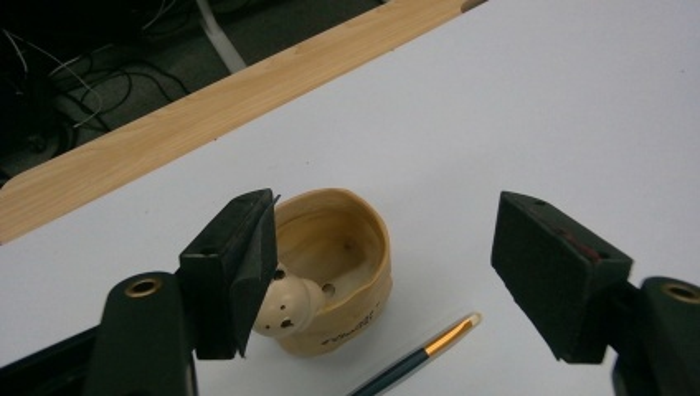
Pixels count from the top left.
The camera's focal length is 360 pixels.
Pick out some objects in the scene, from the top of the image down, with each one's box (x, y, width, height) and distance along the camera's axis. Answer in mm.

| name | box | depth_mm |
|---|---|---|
| black cable | [51, 111, 20, 47] | 1358 |
| beige ceramic pot | [254, 188, 137, 168] | 244 |

